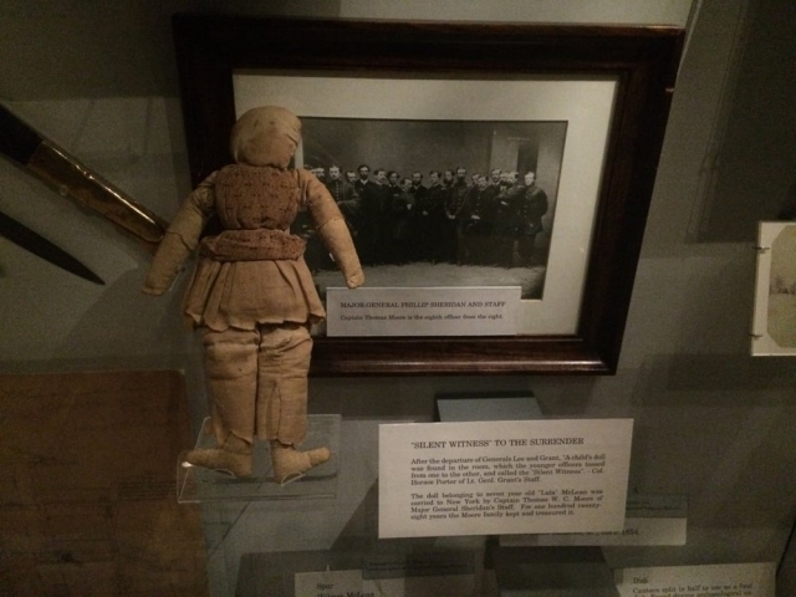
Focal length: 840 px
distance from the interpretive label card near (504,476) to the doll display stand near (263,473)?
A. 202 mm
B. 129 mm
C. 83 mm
A.
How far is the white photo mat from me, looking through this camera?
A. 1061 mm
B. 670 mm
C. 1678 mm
B.
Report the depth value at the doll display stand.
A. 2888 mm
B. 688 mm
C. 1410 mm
B.
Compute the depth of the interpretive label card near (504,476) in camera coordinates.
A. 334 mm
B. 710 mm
B.
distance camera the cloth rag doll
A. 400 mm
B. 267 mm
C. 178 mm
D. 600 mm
D.
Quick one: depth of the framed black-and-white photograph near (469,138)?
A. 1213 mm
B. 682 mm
B.
